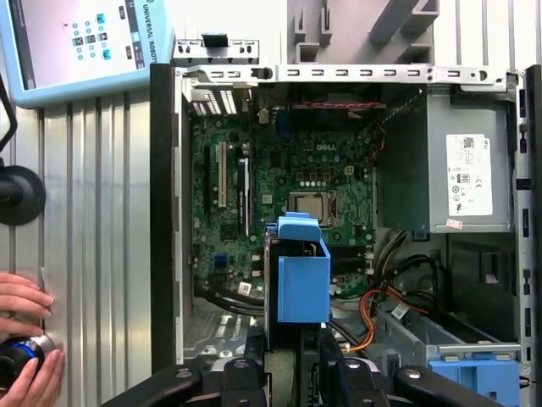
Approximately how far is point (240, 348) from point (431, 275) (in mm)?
297

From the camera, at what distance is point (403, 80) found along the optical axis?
302 millimetres

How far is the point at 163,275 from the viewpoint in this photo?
293 millimetres

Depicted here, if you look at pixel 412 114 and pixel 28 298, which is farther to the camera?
pixel 28 298

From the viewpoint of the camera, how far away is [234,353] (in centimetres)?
30.4

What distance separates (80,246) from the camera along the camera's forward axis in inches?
18.20

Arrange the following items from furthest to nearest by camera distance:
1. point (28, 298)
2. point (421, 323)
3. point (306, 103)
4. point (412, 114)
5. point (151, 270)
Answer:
point (28, 298), point (421, 323), point (412, 114), point (306, 103), point (151, 270)

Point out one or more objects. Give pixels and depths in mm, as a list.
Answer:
- round knob (22,352): 424 mm

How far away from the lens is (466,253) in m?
0.420

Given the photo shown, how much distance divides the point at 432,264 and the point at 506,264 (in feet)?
0.485

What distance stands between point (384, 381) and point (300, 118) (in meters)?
0.280

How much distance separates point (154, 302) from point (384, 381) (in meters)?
0.232

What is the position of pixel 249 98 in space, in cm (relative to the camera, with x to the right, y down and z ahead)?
(-2.5, -12.4, 38.2)

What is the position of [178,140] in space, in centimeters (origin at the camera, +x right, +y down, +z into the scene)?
(-8.4, -6.1, 30.1)

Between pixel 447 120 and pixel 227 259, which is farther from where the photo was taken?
pixel 227 259

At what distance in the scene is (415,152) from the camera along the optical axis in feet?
1.131

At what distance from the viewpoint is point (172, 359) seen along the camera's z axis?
292 millimetres

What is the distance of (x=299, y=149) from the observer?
455 mm
